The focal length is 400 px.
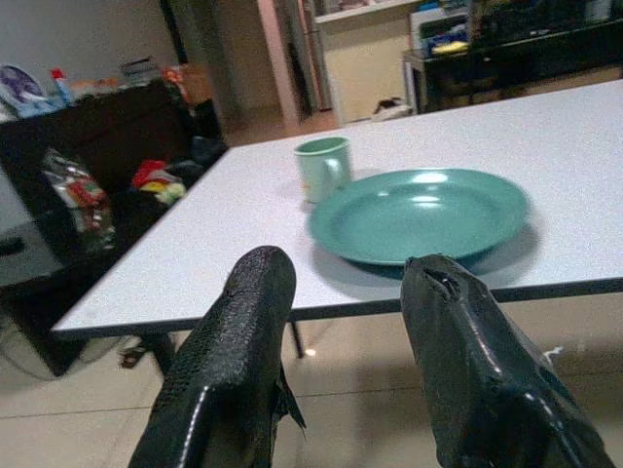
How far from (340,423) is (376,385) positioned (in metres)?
0.136

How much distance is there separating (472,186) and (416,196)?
65 mm

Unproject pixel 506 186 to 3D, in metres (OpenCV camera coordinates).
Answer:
(0.203, -0.053, 0.423)

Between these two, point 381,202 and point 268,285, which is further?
point 381,202

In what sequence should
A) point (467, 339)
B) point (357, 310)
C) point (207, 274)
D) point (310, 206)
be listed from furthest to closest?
point (310, 206), point (207, 274), point (357, 310), point (467, 339)

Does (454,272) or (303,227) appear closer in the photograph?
(454,272)

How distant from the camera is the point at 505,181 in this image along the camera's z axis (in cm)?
42.9

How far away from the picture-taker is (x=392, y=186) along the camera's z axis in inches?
19.56

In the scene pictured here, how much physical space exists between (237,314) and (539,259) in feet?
1.128

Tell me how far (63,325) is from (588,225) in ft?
1.758

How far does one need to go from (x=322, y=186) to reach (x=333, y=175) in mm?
23

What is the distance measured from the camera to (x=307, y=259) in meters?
0.422

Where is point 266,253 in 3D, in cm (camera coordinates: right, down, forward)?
(-1.2, 0.4, 9.4)

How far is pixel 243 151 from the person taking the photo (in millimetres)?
896

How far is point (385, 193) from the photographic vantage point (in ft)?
1.619

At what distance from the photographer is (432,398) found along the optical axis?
0.267 ft

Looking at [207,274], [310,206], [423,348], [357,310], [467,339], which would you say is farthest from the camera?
[310,206]

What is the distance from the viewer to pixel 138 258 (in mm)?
519

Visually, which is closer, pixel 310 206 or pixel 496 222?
pixel 496 222

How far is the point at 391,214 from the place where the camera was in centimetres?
46.1

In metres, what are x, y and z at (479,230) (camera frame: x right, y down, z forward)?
(0.161, -0.006, 0.394)

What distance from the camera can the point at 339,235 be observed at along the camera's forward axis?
0.425m
